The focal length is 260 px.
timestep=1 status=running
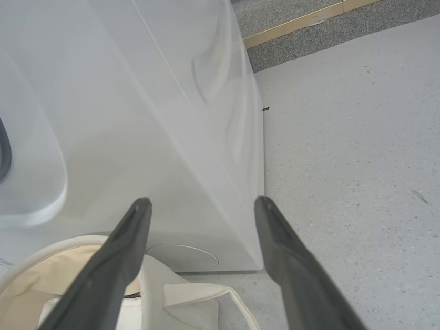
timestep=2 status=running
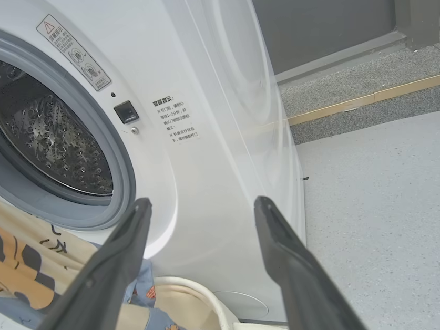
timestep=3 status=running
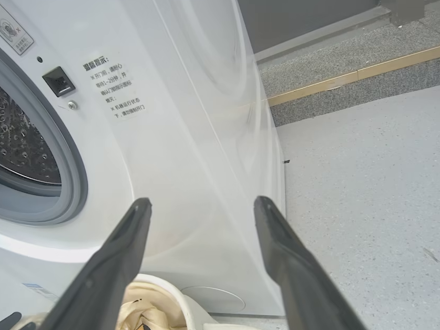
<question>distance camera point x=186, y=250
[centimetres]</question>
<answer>About 34.2cm from the camera.</answer>
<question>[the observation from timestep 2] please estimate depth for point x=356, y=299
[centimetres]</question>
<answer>About 50.0cm.</answer>
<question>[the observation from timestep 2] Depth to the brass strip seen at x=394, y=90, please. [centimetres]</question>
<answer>I'd estimate 82.8cm.</answer>
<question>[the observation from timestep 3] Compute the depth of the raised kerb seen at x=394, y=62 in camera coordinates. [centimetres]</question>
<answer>It's about 77.7cm away.</answer>
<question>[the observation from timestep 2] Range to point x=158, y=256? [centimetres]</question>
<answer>It's 42.7cm away.</answer>
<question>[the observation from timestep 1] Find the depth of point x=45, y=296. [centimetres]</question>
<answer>Roughly 38.2cm.</answer>
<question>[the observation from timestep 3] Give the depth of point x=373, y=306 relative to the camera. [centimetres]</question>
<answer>Depth: 43.6cm.</answer>
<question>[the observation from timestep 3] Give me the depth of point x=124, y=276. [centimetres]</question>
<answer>7.6cm or so.</answer>
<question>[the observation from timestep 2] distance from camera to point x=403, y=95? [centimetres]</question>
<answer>I'd say 83.4cm.</answer>
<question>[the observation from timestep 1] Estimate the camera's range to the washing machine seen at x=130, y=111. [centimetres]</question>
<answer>18.4cm or so.</answer>
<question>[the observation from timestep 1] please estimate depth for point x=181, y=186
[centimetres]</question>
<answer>That's 24.8cm.</answer>
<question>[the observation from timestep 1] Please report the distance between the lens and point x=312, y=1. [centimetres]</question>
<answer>It's about 74.9cm away.</answer>
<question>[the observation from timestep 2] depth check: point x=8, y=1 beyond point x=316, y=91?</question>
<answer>No</answer>
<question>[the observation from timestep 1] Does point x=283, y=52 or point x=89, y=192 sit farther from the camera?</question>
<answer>Point x=283, y=52 is farther.</answer>
